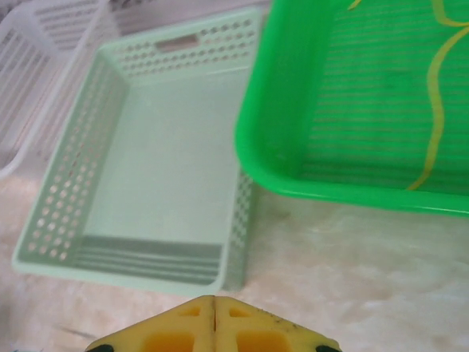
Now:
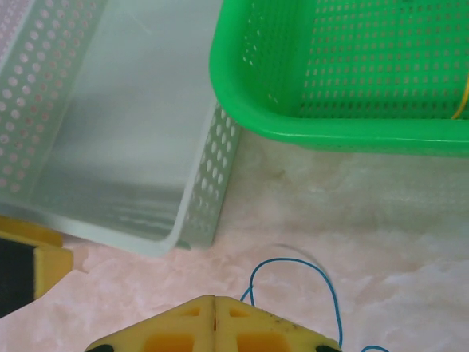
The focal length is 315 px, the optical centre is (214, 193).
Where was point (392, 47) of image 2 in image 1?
[377, 121]
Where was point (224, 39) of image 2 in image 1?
[246, 118]
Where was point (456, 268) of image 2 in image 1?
[418, 298]
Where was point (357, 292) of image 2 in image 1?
[341, 313]
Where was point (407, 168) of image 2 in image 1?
[384, 217]
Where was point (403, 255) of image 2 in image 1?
[378, 286]
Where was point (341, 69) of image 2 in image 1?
[337, 136]
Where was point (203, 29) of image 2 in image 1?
[229, 94]
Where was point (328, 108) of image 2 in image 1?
[325, 166]
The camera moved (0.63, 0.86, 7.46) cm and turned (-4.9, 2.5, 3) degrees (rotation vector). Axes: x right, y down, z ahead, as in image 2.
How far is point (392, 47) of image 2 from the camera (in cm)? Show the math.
In image 1: (377, 121)
Lens distortion: small
Without the rotation = (377, 121) rotated by (4.9, -2.5, -3) degrees = (359, 86)
Disparity in y = 86 - 47 = 39 px
Pixels from centre = 86 - 193 = -107 px
Depth = (focal length · move down - pixels from centre · move ahead) / disparity = (315 · 0.86 - (-107) · 7.46) / 39 = (270.9 - (-798.22)) / 39 = 1069.12 / 39 = 27.4 cm
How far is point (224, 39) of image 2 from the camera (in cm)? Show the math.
In image 1: (246, 118)
Lens distortion: small
Without the rotation = (246, 118) rotated by (4.9, -2.5, -3) degrees = (228, 88)
Disparity in y = 88 - 39 = 49 px
Pixels from centre = 88 - 193 = -105 px
Depth = (focal length · move down - pixels from centre · move ahead) / disparity = (315 · 0.86 - (-105) · 7.46) / 49 = (270.9 - (-783.3)) / 49 = 1054.2 / 49 = 21.5 cm
